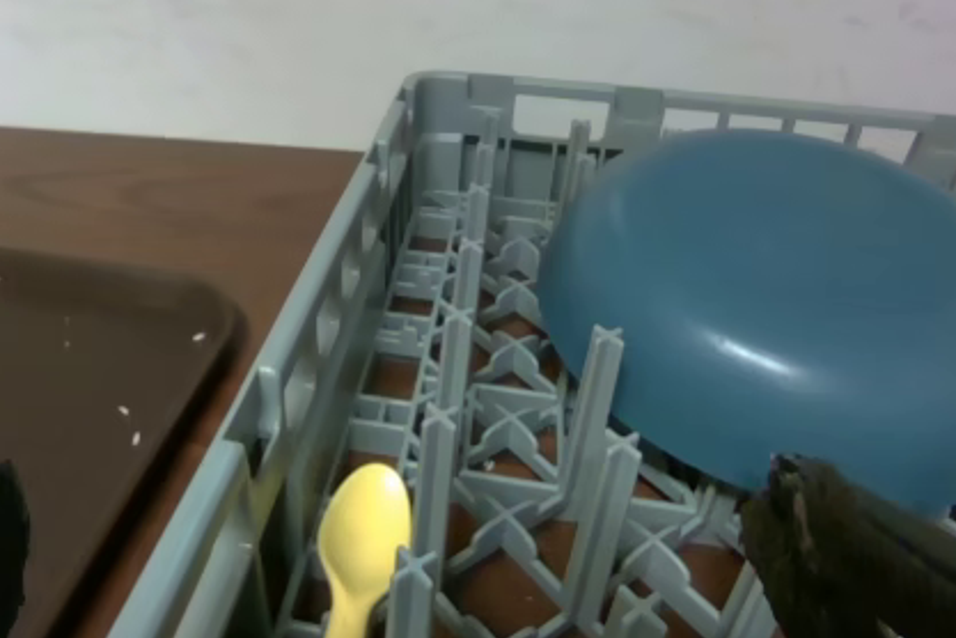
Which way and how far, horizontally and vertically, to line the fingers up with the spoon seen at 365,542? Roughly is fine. Left 0 centimetres, down 13 centimetres
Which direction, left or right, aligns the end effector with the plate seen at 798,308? Right
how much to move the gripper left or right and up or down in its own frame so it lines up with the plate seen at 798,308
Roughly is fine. Right 15 centimetres, down 5 centimetres
